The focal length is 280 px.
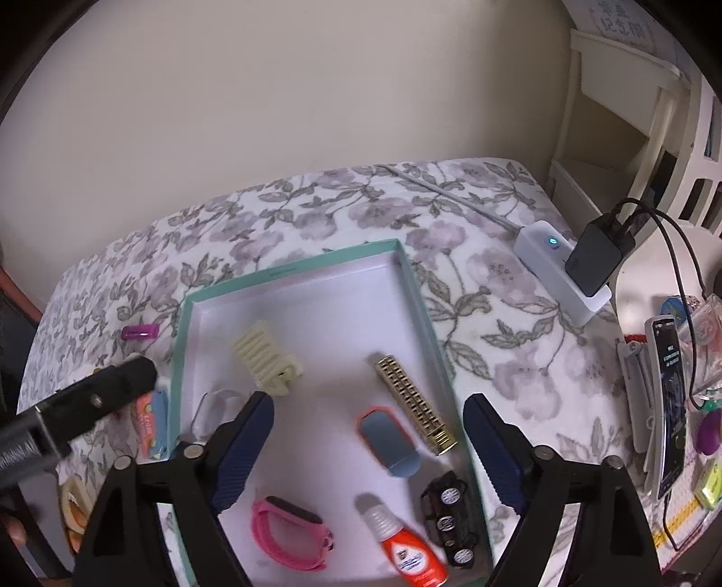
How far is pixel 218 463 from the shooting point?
6.5cm

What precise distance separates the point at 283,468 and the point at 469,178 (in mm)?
411

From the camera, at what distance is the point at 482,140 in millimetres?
361

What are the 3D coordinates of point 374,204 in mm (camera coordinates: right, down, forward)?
(11, -142, 326)

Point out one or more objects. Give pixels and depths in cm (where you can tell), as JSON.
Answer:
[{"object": "cluttered side table", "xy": [636, 282]}, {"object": "orange-and-blue toy", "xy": [151, 422], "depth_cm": 19.3}, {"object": "cream hair clip", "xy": [266, 364], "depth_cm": 17.9}, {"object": "magenta bar", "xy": [140, 333], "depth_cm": 26.6}, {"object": "teal-rimmed white box", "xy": [289, 271], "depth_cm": 25.8}, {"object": "pink watch", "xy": [289, 533], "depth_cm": 15.5}]

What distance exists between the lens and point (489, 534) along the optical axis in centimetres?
11.9

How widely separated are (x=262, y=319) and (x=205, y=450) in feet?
0.645

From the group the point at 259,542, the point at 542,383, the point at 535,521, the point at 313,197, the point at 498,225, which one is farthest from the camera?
the point at 313,197

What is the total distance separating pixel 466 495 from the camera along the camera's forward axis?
0.448 ft

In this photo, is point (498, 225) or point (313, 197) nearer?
point (498, 225)

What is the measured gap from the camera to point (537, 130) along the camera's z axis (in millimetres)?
329

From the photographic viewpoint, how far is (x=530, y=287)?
0.240 meters

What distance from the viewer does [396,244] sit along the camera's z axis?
0.827ft

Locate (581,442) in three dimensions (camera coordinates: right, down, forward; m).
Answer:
(0.176, 0.101, 0.159)

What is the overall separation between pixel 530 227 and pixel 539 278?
0.054 meters

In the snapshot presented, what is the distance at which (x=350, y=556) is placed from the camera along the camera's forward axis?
0.471ft

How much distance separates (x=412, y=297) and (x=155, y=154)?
501mm

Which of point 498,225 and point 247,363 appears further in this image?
point 498,225
